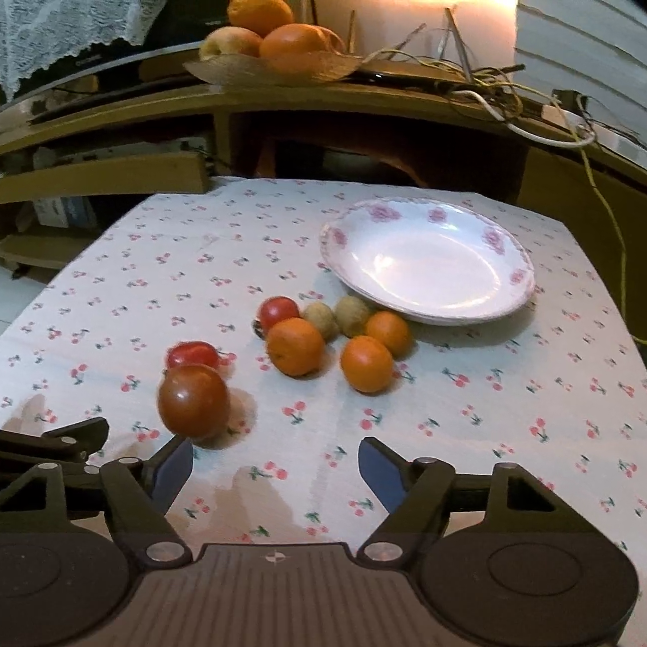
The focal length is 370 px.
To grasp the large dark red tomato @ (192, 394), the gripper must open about 0.04m.
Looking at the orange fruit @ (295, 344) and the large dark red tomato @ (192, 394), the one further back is the orange fruit.
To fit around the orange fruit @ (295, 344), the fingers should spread 0.03m.
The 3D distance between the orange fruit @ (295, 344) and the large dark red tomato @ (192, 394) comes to 0.07m.
